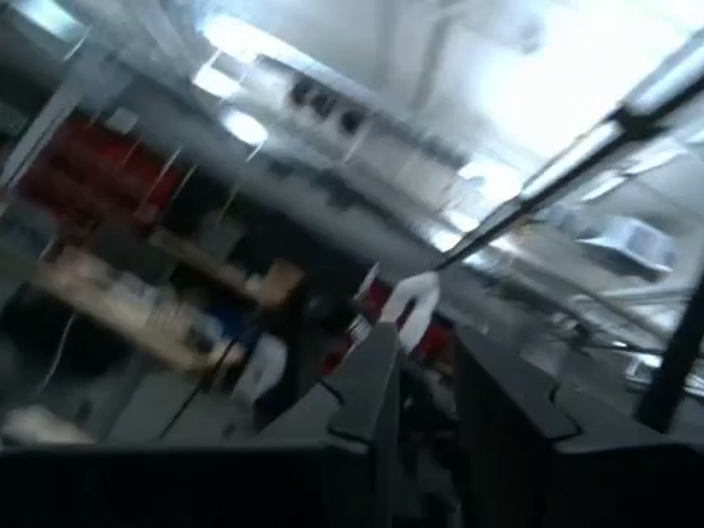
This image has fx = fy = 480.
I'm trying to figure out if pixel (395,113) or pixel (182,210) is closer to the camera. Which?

pixel (395,113)

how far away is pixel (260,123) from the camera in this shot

4.76 m

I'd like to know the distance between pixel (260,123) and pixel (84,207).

1.76 m

